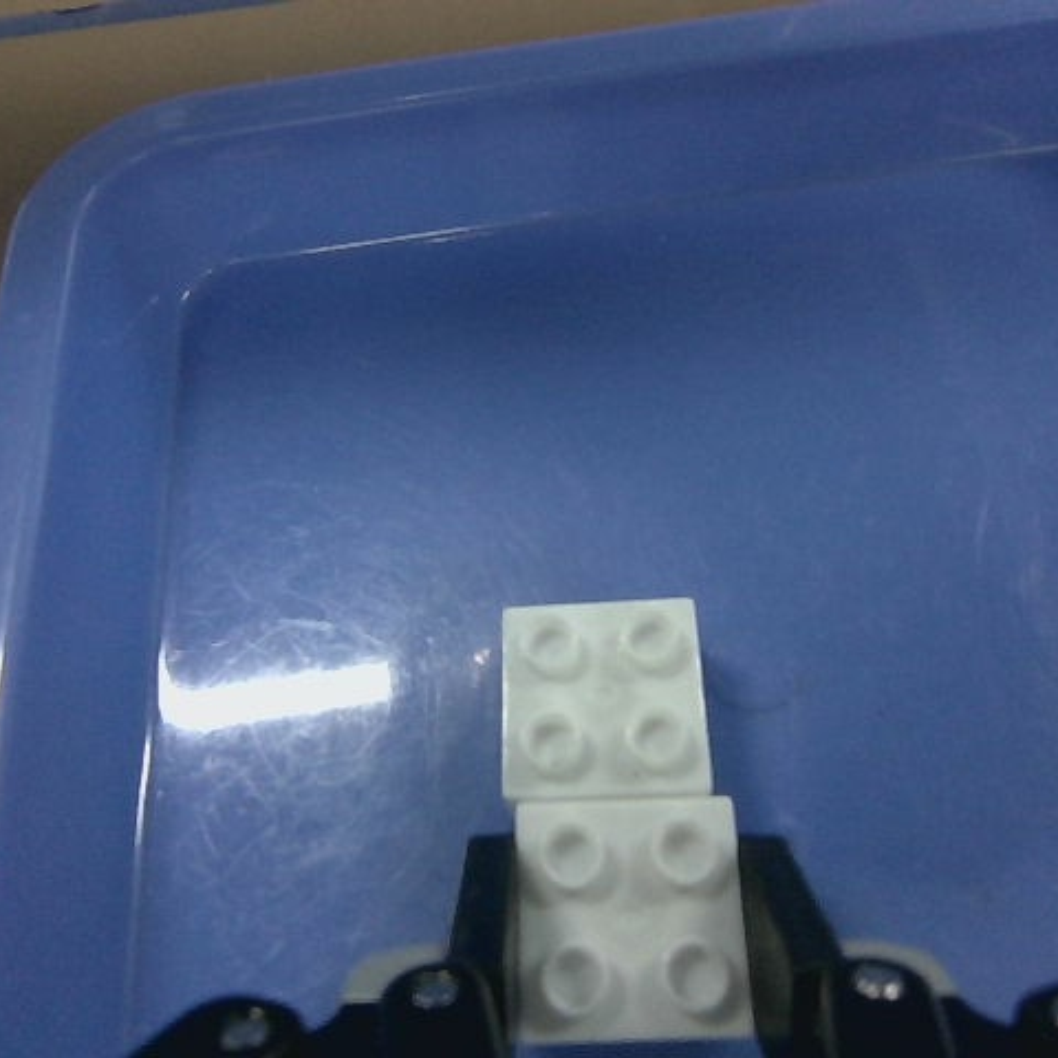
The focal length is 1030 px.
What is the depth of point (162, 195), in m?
0.224
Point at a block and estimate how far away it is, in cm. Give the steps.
Pixel: (602, 677)
Edge pixels: (502, 703), (701, 696)
Span in pixels = √((701 - 502)² + (703 - 696)²) = 199 px
Actual span ≈ 3.1 cm
Distance from the camera = focal length · actual span / span in pixels = 1030 · 3.1 / 199 = 16.0 cm
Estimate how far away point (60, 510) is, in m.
0.183
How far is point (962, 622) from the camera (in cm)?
18.4
